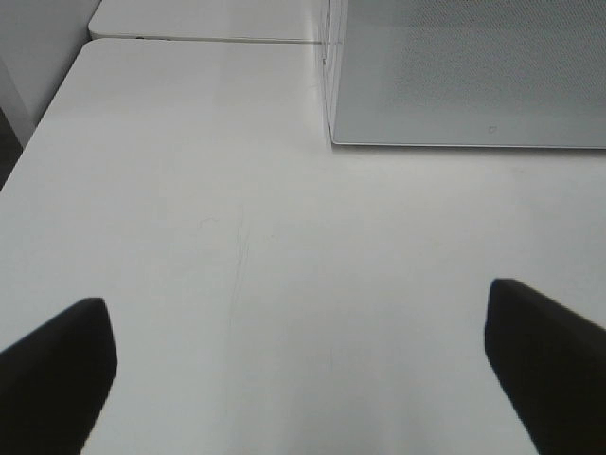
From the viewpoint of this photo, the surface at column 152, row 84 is 620 mm away.
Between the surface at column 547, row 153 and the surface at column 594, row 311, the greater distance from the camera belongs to the surface at column 547, row 153.
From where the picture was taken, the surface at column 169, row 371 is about 364 mm away.
